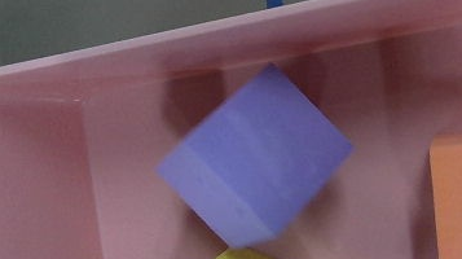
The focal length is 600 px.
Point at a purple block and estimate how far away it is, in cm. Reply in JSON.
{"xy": [253, 163], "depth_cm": 28.8}
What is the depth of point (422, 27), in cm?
32.1
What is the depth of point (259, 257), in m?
0.342
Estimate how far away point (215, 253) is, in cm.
35.5
